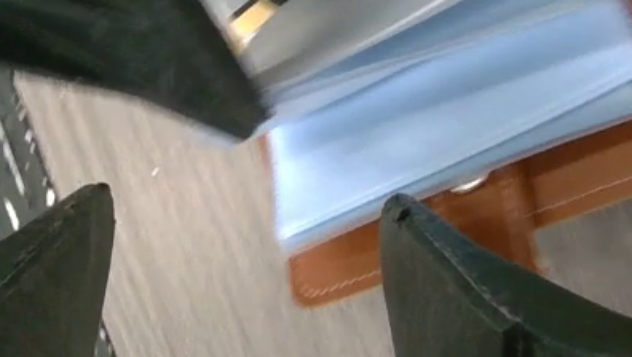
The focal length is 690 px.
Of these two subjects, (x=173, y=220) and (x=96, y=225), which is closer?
(x=96, y=225)

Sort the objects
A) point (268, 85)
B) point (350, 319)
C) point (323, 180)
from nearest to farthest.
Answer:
1. point (268, 85)
2. point (323, 180)
3. point (350, 319)

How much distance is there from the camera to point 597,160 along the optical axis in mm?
150

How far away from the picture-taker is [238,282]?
0.782ft

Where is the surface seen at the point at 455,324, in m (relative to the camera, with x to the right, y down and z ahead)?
(0.018, 0.019, 0.095)

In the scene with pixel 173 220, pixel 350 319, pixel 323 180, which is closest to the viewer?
pixel 323 180

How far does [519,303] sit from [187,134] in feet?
0.537

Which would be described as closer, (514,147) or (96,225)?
(96,225)

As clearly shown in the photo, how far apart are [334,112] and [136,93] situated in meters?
0.054

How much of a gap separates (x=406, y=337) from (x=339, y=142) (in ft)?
0.220

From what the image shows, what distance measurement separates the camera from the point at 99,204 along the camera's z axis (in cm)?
13.5

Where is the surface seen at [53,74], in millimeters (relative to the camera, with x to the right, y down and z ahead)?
(-57, -23, 145)

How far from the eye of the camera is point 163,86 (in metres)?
0.147

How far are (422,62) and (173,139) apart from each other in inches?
4.19

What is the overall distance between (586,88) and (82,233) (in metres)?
0.106

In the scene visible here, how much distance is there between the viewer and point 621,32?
14.7 centimetres

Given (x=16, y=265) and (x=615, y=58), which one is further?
(x=615, y=58)

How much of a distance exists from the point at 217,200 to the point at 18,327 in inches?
5.73

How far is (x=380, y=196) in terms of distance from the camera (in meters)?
0.169

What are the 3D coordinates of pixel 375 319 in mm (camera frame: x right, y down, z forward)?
(17, 42, 214)

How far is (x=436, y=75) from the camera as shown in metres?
0.163

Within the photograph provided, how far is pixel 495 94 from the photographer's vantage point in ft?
0.515

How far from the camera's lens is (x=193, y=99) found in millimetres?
147
